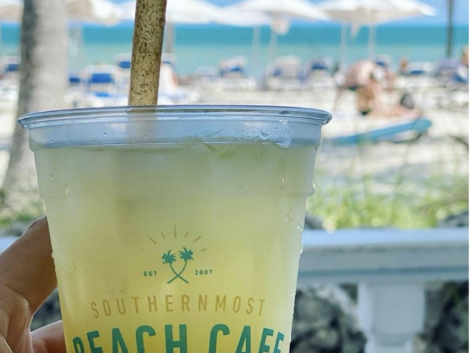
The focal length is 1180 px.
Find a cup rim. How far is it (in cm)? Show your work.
Location: (173, 115)
Edges: (17, 119), (328, 112)
Apparent size = √((328 − 17)² + (119 − 112)²) = 311 px
Physical size ≈ 9.5 cm
Depth = focal length × physical size ÷ apparent size = 1180 × 9.5 ÷ 311 = 36.0 cm
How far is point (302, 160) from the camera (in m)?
0.365
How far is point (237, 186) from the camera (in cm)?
35.9
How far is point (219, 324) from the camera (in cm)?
35.9
